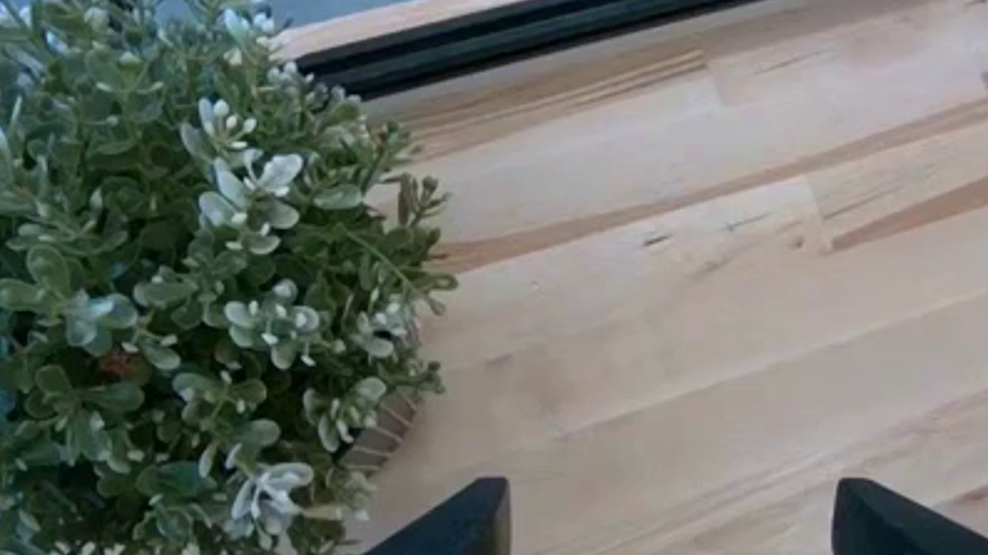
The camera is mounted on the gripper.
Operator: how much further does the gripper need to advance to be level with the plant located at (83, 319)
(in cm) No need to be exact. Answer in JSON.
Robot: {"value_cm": 5}
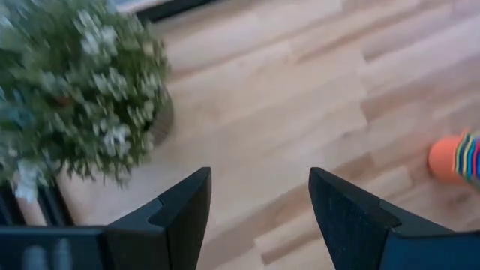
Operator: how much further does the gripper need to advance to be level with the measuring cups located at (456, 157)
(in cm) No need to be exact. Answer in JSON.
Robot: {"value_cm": 23}
